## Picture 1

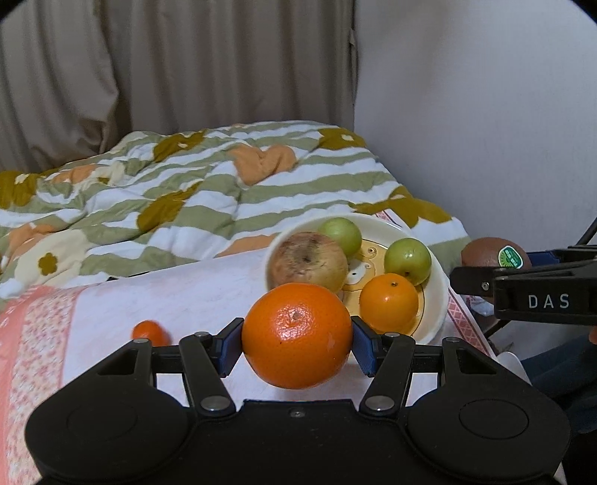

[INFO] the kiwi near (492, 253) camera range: 5.9 in
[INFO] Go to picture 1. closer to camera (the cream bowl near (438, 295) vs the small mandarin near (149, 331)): the small mandarin
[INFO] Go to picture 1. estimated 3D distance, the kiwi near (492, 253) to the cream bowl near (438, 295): 5.2 in
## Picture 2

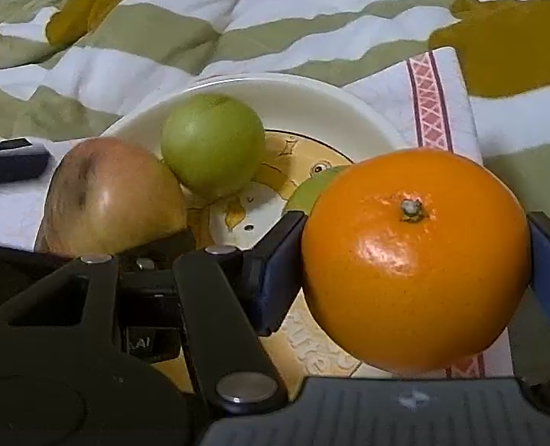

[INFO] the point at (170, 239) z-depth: 10.0 in
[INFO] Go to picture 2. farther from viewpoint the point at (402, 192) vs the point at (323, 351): the point at (323, 351)
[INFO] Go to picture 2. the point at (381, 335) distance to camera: 4.6 in
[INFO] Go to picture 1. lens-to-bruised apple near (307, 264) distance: 10.0 in
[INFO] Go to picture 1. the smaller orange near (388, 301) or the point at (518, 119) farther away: the point at (518, 119)
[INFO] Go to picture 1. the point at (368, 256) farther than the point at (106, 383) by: 11.0 in
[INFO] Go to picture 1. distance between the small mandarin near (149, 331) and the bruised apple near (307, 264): 6.5 in
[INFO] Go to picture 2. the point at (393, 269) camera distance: 4.4 in
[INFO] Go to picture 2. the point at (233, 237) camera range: 11.5 in
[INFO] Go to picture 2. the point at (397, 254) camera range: 4.4 in
